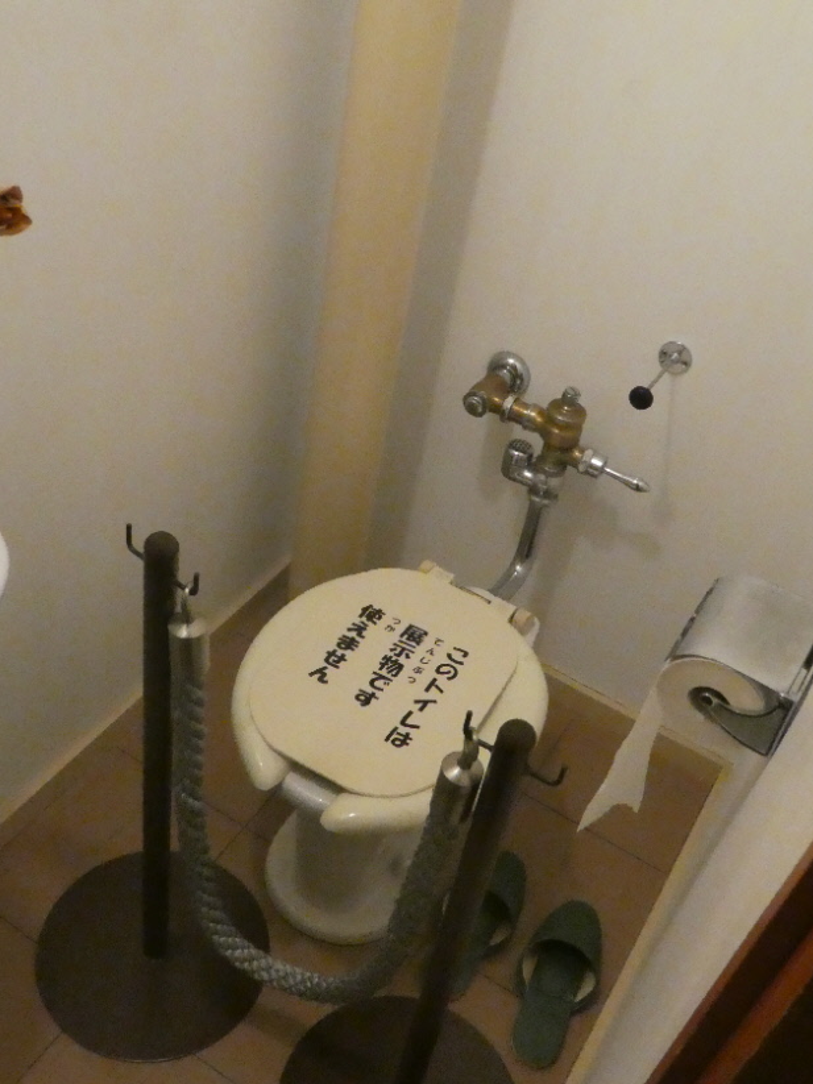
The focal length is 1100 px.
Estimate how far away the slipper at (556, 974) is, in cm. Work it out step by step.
Opposite edges: (565, 902), (549, 1068)
Actual size parallel to the image plane ≈ 21.6 cm
Size in pixels = √((565 - 549)² + (1068 - 902)²) = 167 px
Depth = focal length × actual size / size in pixels = 1100 × 21.6 / 167 = 142.3 cm
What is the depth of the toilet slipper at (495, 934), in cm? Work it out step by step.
Opposite edges: (507, 850), (456, 999)
Actual size parallel to the image plane ≈ 21.1 cm
Size in pixels = √((507 - 456)² + (999 - 850)²) = 157 px
Depth = focal length × actual size / size in pixels = 1100 × 21.1 / 157 = 147.8 cm
